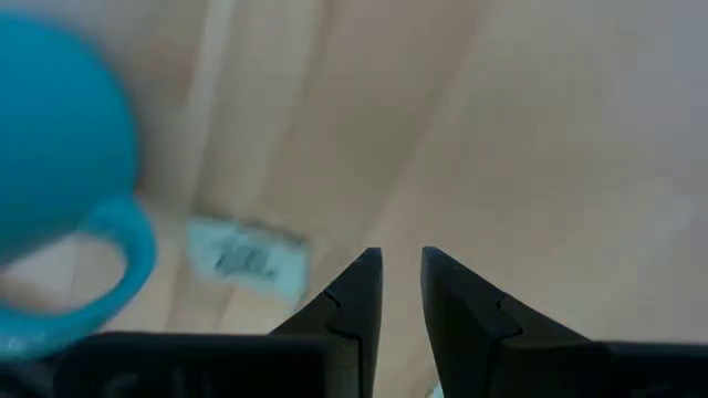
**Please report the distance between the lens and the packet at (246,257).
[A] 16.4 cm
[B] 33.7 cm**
[A]

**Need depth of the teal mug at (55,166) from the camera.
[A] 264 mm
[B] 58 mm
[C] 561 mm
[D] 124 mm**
[D]

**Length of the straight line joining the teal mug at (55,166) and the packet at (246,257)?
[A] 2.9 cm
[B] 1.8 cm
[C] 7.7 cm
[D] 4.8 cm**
[C]

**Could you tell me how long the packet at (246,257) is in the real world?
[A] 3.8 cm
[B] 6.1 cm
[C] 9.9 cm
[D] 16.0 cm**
[B]

